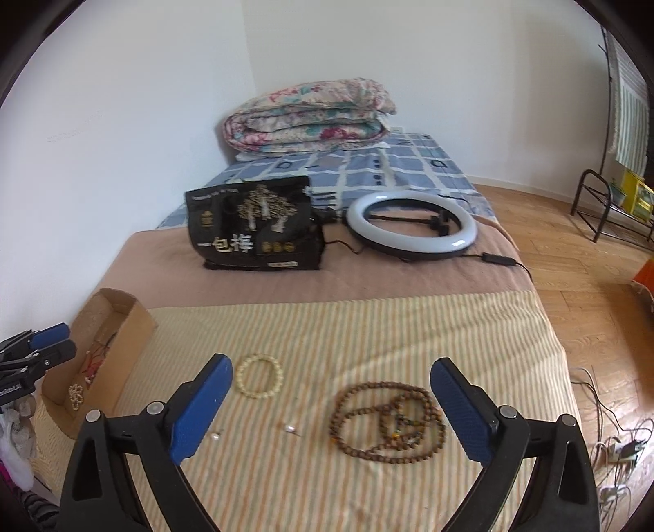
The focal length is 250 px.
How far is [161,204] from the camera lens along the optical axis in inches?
28.00

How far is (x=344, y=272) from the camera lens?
39.2 centimetres

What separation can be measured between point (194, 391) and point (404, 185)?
0.699 meters

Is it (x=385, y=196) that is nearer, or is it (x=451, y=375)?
(x=451, y=375)

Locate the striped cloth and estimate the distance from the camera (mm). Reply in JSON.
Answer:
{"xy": [368, 327], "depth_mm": 307}

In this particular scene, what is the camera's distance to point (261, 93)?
1.177 metres

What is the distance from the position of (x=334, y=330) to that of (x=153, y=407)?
0.843 feet

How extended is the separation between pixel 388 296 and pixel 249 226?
0.239m

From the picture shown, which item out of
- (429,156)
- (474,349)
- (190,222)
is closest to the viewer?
(474,349)

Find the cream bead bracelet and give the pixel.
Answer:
[260, 375]

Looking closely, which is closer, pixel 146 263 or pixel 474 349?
pixel 474 349

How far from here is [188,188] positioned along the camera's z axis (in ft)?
2.734

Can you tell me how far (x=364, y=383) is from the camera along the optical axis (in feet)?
0.830

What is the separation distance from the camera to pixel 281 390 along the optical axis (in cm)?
26.0

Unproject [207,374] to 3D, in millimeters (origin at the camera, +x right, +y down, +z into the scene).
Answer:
(-49, 37, 89)

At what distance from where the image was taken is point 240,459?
0.203m

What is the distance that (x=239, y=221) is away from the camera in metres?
0.380

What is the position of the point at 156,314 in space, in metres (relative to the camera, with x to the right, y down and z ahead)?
(-0.304, 0.053, 0.366)

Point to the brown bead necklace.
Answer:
(388, 426)

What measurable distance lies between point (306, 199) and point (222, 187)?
143mm
